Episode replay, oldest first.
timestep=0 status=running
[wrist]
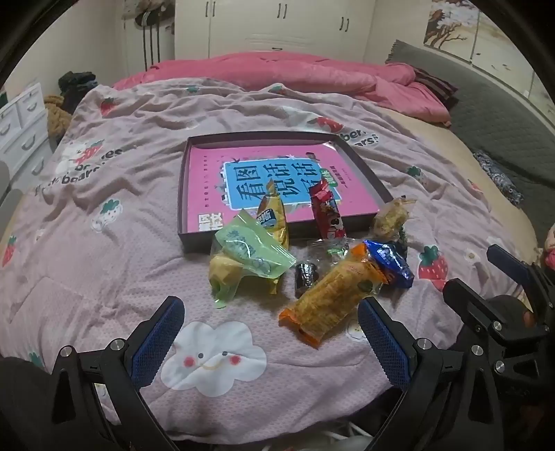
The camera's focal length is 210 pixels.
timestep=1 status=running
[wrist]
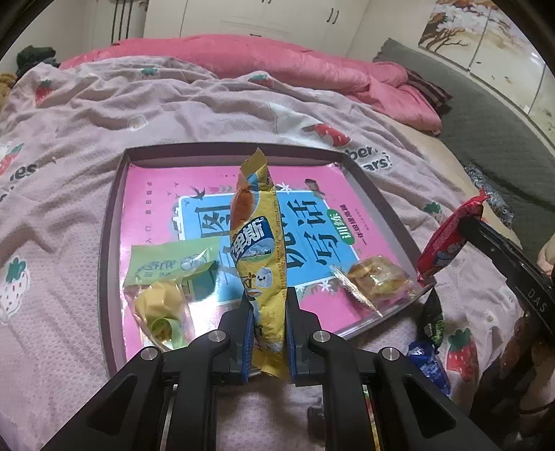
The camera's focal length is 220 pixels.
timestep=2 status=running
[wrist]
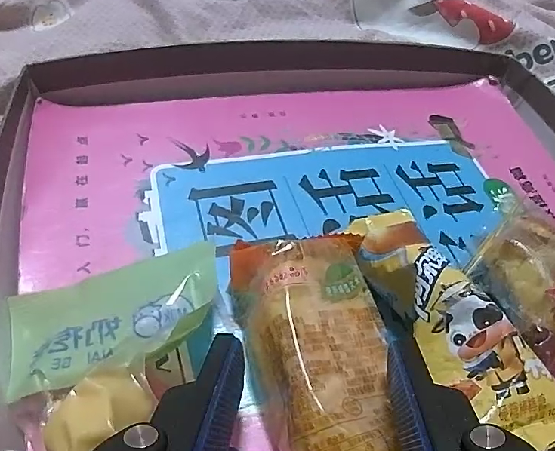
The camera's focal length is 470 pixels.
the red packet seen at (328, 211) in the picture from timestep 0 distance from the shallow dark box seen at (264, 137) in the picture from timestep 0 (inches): 9.7
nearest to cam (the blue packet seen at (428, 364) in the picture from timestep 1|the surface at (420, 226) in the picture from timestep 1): blue packet seen at (428, 364) in the picture from timestep 1
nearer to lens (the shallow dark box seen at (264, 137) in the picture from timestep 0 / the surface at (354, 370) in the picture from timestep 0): surface at (354, 370) in the picture from timestep 0
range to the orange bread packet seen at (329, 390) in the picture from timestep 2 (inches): 4.7
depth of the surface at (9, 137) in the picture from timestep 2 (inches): 6.8
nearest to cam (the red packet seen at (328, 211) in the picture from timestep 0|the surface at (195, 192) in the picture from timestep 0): red packet seen at (328, 211) in the picture from timestep 0
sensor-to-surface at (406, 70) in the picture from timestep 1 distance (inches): 45.4
